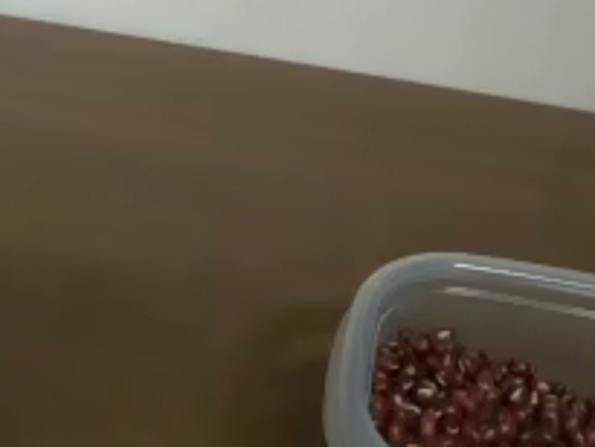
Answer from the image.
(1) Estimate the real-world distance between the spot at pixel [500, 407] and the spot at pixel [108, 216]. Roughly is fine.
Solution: They're about 23 cm apart.
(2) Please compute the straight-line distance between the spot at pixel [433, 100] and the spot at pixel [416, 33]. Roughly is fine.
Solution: Estimated: 5 cm.
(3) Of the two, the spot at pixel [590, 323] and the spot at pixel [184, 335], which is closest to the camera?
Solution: The spot at pixel [590, 323] is nearer.
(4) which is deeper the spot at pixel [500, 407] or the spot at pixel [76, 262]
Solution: My answer is the spot at pixel [76, 262].
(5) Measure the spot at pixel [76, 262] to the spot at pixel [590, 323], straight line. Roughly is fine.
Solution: Roughly 22 cm in a straight line.
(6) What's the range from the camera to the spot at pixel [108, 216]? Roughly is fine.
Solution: It's roughly 45 cm from the lens.
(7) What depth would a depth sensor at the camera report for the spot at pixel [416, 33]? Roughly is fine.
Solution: 61 cm from the camera.
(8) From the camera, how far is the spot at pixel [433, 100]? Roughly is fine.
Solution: Depth: 60 cm.
